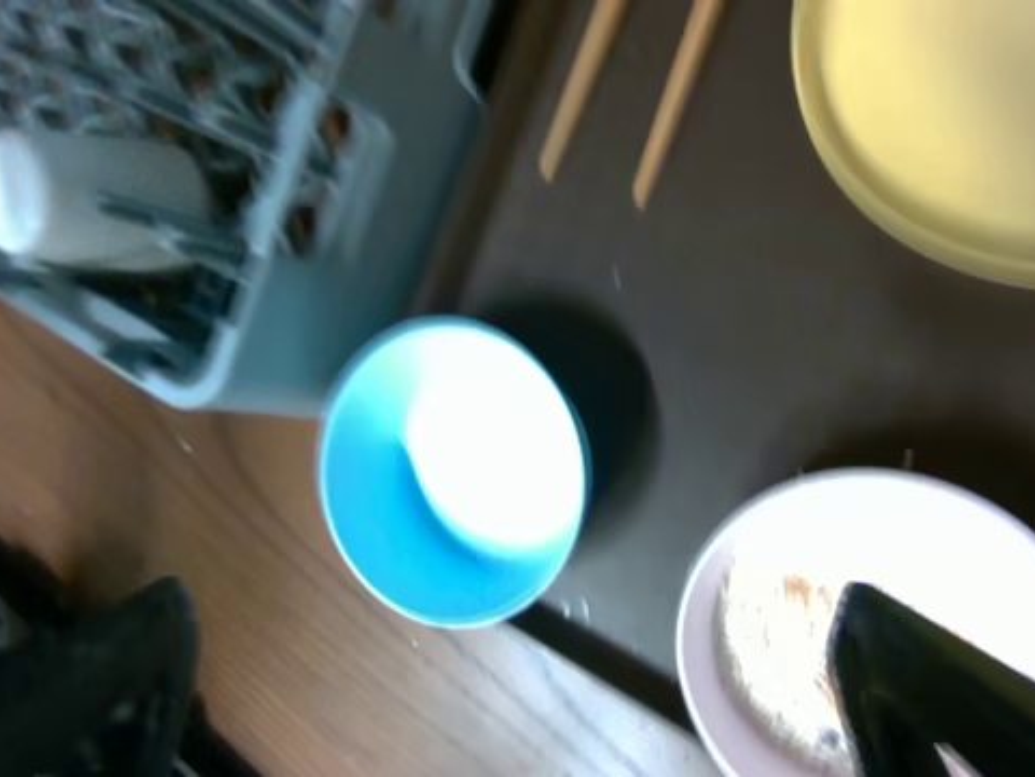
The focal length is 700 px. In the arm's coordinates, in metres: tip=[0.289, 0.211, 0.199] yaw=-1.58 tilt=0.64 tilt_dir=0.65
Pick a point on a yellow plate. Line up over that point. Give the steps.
Yellow plate: at (1001, 111)
Where the gripper would land: (715, 503)
Error right in the image ≈ 0.099 m
Error up in the image ≈ 0.141 m
Image right, in the arm's axes = (cos(yaw), sin(yaw)) = (cos(-1.58), sin(-1.58)) = (-0.009, -1.000)
Image up, in the arm's axes = (-sin(yaw), cos(yaw)) = (1.000, -0.009)
Move = error right × image right + error up × image up = 0.099 × (-0.009, -1.000) + 0.141 × (1.000, -0.009) = (0.140, -0.100) m
Goal = tip + move = (0.289, 0.211) + (0.140, -0.100) = (0.429, 0.111) m
Distance to move = √(0.140² + (-0.100)²) = 0.172 m
Lined up before moving (within 0.02 m)? 0.172 ≥ 0.02, so no
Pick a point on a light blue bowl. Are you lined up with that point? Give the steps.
Light blue bowl: at (451, 443)
Where the gripper would land: (715, 503)
Error right in the image ≈ -0.119 m
Error up in the image ≈ 0.023 m
Image right, in the arm's axes = (cos(yaw), sin(yaw)) = (cos(-1.58), sin(-1.58)) = (-0.009, -1.000)
Image up, in the arm's axes = (-sin(yaw), cos(yaw)) = (1.000, -0.009)
Move = error right × image right + error up × image up = -0.119 × (-0.009, -1.000) + 0.023 × (1.000, -0.009) = (0.024, 0.119) m
Goal = tip + move = (0.289, 0.211) + (0.024, 0.119) = (0.313, 0.330) m
Distance to move = √(0.024² + 0.119²) = 0.121 m
Lined up (within 0.02 m)? 0.121 ≥ 0.02, so no
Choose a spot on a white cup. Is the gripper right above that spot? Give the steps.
White cup: at (39, 173)
Where the gripper would land: (715, 503)
Error right in the image ≈ -0.270 m
Error up in the image ≈ 0.140 m
Image right, in the arm's axes = (cos(yaw), sin(yaw)) = (cos(-1.58), sin(-1.58)) = (-0.009, -1.000)
Image up, in the arm's axes = (-sin(yaw), cos(yaw)) = (1.000, -0.009)
Move = error right × image right + error up × image up = -0.270 × (-0.009, -1.000) + 0.140 × (1.000, -0.009) = (0.142, 0.269) m
Goal = tip + move = (0.289, 0.211) + (0.142, 0.269) = (0.431, 0.480) m
Distance to move = √(0.142² + 0.269²) = 0.304 m
Lined up (within 0.02 m)? 0.304 ≥ 0.02, so no
